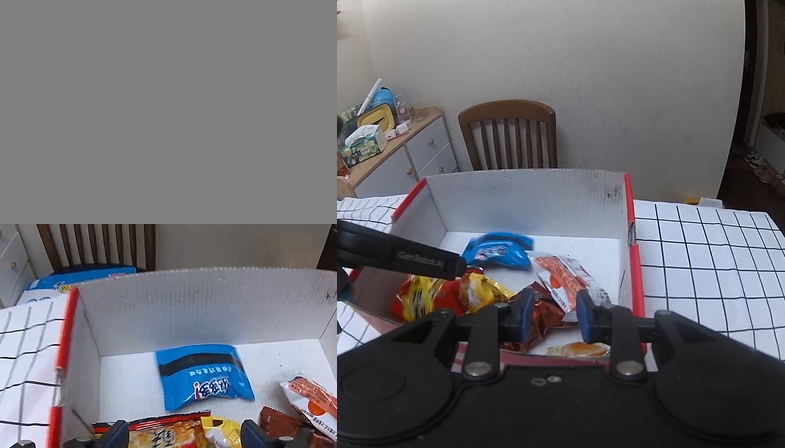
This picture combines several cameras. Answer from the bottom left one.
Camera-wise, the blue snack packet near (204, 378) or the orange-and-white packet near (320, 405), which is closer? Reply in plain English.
Between the blue snack packet near (204, 378) and the orange-and-white packet near (320, 405), the lens is nearest to the orange-and-white packet.
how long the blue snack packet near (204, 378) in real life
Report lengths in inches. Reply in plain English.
A ruler laid along the blue snack packet near (204, 378) would read about 3.4 inches.
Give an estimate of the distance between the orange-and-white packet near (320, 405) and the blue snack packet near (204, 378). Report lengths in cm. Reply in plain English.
The direct distance between the orange-and-white packet near (320, 405) and the blue snack packet near (204, 378) works out to 11.0 centimetres.
